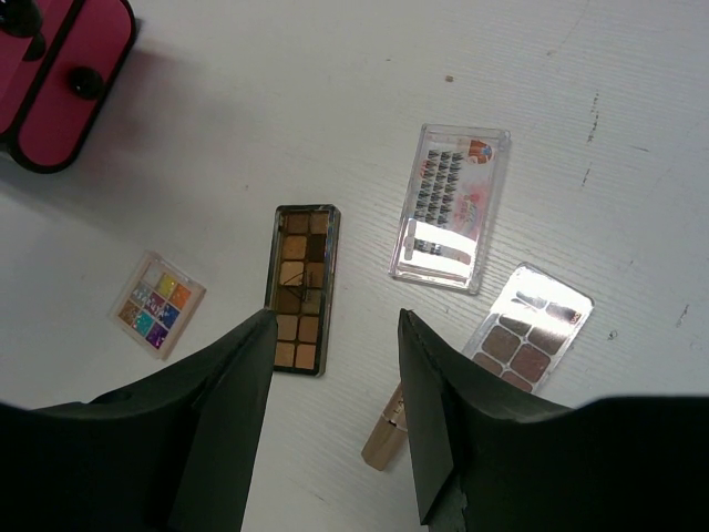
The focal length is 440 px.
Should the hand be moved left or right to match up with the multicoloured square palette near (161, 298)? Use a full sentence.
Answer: Horizontally, the multicoloured square palette near (161, 298) is offset from the gripper to the left.
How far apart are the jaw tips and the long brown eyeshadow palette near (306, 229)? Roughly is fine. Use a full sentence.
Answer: From the end effector fingertips to the long brown eyeshadow palette near (306, 229) it is 0.20 m.
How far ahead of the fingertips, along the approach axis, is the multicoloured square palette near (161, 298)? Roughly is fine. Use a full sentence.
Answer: The remaining forward travel before the fingers are even with the multicoloured square palette near (161, 298) is 0.14 m.
